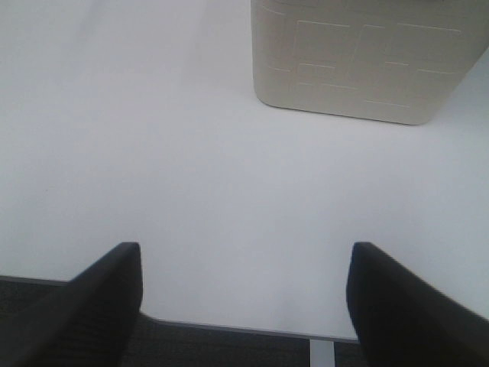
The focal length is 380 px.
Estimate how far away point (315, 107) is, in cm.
40.9
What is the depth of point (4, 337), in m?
0.068
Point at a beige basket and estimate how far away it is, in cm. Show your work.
Location: (359, 62)
Endpoints: (253, 62), (476, 62)
Span in the image = 476 - 253 = 223 px
Physical span ≈ 19.6 cm
Distance from the camera = focal length · physical span / span in the image = 380 · 19.6 / 223 = 33.4 cm
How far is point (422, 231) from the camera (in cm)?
34.5
